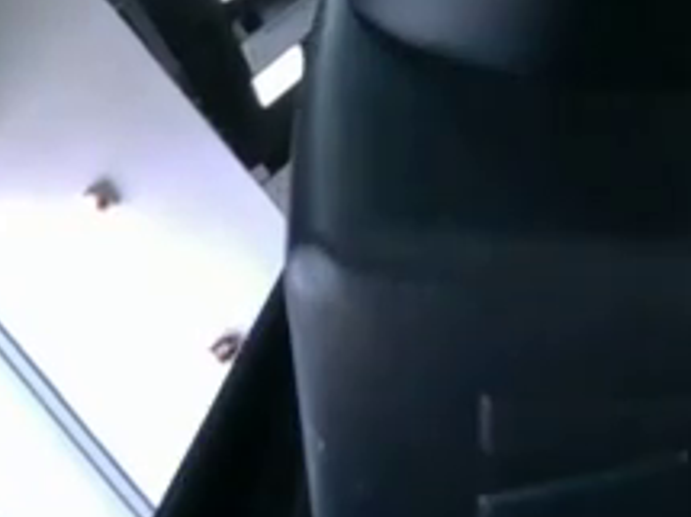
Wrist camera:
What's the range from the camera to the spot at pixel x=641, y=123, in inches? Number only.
2.3
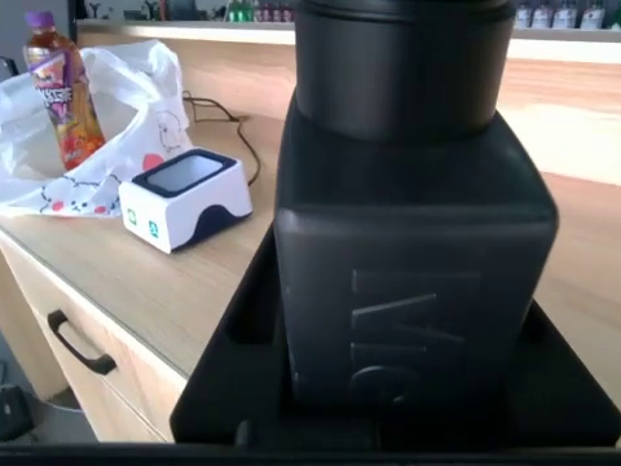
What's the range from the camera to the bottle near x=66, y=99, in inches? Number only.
22.8
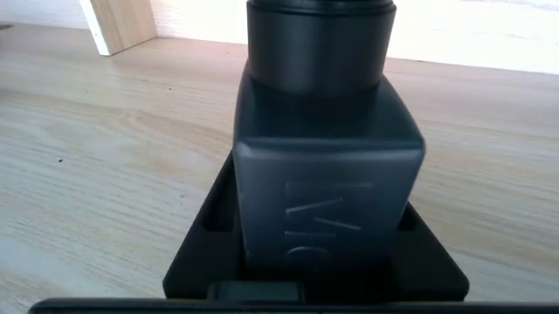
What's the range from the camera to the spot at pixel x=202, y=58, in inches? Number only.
14.3
